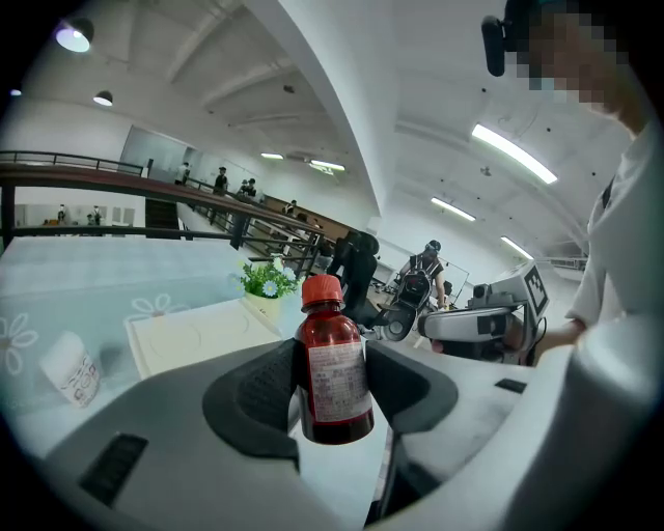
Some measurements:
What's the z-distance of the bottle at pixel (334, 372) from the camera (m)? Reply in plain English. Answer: The camera sees the bottle at pixel (334, 372) at a depth of 0.080 meters.
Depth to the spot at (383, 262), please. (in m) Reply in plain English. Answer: Relative to the camera, the spot at (383, 262) sits at a depth of 5.136 meters.
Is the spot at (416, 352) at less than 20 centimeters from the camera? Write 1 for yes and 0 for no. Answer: 1
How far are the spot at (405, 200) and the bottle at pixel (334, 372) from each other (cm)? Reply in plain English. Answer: The vector from the spot at (405, 200) to the bottle at pixel (334, 372) has a length of 559.7 centimeters.
